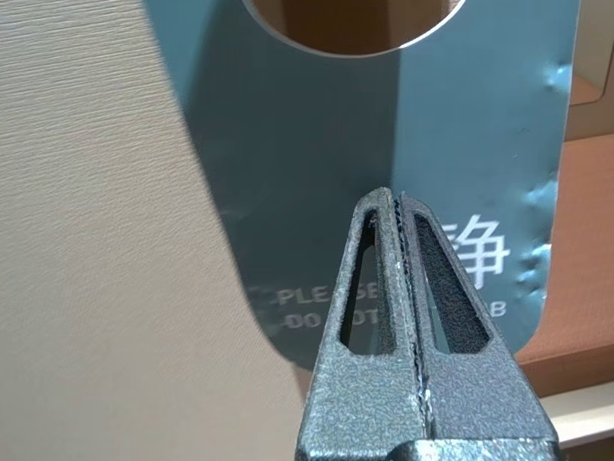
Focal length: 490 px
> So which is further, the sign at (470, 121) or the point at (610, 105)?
The point at (610, 105).
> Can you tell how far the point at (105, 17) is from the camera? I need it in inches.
Approximately 6.0 in.
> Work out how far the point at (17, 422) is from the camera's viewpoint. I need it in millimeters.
Approximately 245 mm.
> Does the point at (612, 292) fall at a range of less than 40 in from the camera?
Yes.
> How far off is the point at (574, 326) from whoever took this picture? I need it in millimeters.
Approximately 565 mm.
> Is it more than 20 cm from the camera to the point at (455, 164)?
No.
